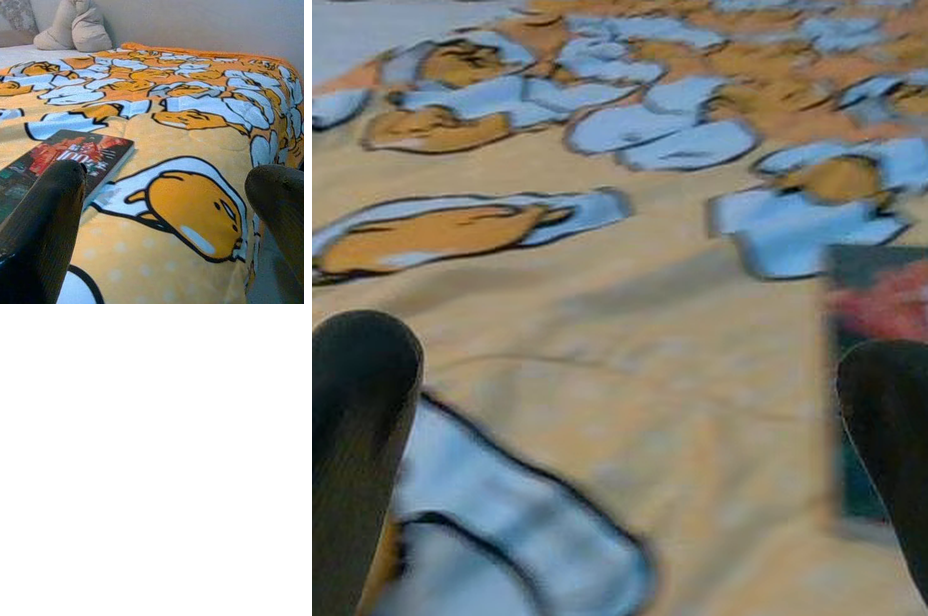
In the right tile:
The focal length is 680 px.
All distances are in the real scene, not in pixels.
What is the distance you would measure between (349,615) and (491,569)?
21.1 cm

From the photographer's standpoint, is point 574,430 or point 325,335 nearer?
point 325,335

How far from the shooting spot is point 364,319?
9.5 centimetres

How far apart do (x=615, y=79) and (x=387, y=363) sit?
2.411 feet

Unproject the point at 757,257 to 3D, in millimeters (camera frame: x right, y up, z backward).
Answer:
(83, 31, -419)

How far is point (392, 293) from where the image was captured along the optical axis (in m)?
0.394

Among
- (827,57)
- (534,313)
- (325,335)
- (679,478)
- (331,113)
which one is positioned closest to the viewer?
(325,335)

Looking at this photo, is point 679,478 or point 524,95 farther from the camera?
point 524,95

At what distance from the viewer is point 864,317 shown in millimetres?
369

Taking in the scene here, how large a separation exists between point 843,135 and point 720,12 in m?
0.556

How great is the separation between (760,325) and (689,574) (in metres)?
0.145

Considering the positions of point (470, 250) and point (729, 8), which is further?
point (729, 8)

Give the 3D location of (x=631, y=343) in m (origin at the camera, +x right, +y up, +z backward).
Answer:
(0.005, -0.019, -0.355)

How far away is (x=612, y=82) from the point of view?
758 mm

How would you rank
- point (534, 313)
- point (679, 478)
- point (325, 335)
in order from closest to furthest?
point (325, 335) < point (679, 478) < point (534, 313)

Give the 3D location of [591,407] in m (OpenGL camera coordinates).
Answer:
(-0.014, -0.047, -0.324)

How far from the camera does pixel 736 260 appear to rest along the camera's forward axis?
41.5 centimetres

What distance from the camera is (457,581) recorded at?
275mm

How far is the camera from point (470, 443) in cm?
30.8

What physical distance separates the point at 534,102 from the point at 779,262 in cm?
39.0

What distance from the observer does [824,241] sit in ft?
1.426

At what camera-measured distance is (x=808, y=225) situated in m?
0.452

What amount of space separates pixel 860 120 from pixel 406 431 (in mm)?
628
